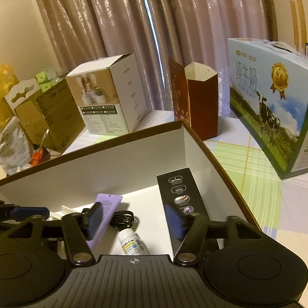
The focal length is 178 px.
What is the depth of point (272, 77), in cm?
20.1
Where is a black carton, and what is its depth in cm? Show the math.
Pixel: (182, 199)
Endpoints: (162, 201), (199, 191)
Size in the image = sqrt((199 - 162)^2 + (201 - 191)^2) = 38 px
Actual size: about 4.3 cm
Distance = focal length * actual size / size in the image = 178 * 4.3 / 38 = 20.1 cm
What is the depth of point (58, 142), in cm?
102.9
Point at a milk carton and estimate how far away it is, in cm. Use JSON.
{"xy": [273, 99], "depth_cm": 22.1}
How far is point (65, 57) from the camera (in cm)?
142.5
